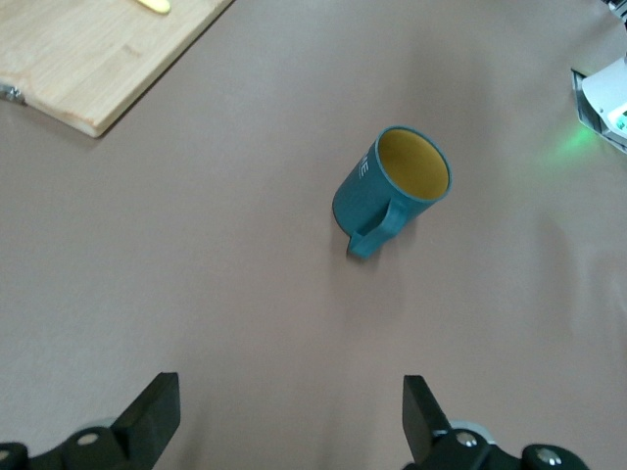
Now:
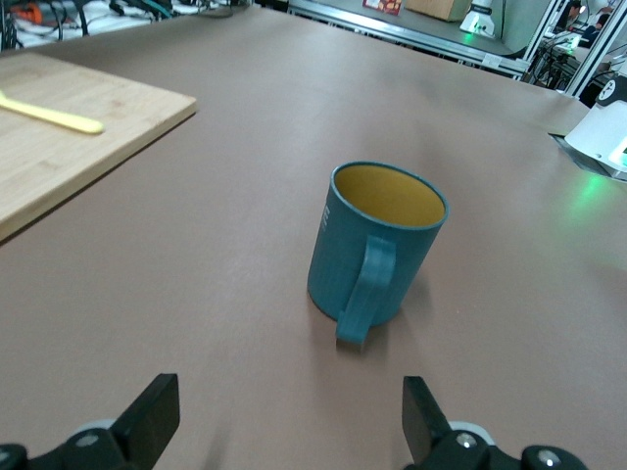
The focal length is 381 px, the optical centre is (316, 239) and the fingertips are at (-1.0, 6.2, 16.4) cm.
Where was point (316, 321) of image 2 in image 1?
[336, 233]
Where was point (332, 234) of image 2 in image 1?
[365, 184]
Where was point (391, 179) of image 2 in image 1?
[419, 147]
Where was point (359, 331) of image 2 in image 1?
[366, 252]
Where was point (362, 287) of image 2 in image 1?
[380, 231]
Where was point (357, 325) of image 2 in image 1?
[366, 249]
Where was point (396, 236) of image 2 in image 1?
[410, 203]
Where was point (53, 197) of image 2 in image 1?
[139, 89]
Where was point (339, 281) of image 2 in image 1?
[360, 215]
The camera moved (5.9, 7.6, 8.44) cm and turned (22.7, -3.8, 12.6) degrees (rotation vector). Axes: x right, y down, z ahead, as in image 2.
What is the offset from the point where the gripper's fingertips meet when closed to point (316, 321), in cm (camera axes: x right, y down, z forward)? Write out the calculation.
Match in image 1: (336, 233)
Lens distortion: small
With the camera's turn undone = (336, 233) rotated by (-22.7, 3.8, -12.6) degrees = (380, 383)
Shift in x = 380 - 316 = 64 px
Pixels from centre = 380 - 316 = 64 px
Depth = (focal length * move right - pixels from centre * move ahead) / shift = (381 * 5.9 - 64 * 8.44) / 64 = (2247.9 - 540.16) / 64 = 1707.74 / 64 = 26.7 cm
Right of the camera = (x - centre x) * depth / focal length = (316 - 316) * 26.7 / 381 = 0.0 cm
Down from the camera = (y - centre y) * depth / focal length = (321 - 239) * 26.7 / 381 = 5.7 cm
From the fingertips = (right, down, depth) - fingertips = (0.0, 5.7, 26.7) - (-1.0, 6.2, 16.4) = (1.0, -0.5, 10.3) cm
Would closing now pinch that exact spot? no
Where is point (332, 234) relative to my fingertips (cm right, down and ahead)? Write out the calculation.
Match in image 1: (365, 184)
Lens distortion: small
With the camera's turn undone = (365, 184) rotated by (-22.7, 3.8, -12.6) degrees = (396, 324)
Shift in y = 324 - 234 = 90 px
Pixels from centre = 324 - 239 = 85 px
Depth = (focal length * move down - pixels from centre * move ahead) / shift = (381 * 7.6 - 85 * 8.44) / 90 = (2895.6 - 717.4) / 90 = 2178.2 / 90 = 24.2 cm
Right of the camera = (x - centre x) * depth / focal length = (332 - 316) * 24.2 / 381 = 1.0 cm
Down from the camera = (y - centre y) * depth / focal length = (234 - 239) * 24.2 / 381 = -0.3 cm
From the fingertips = (right, down, depth) - fingertips = (1.0, -0.3, 24.2) - (-1.0, 6.2, 16.4) = (2.0, -6.5, 7.8) cm
Would closing now pinch that exact spot? no
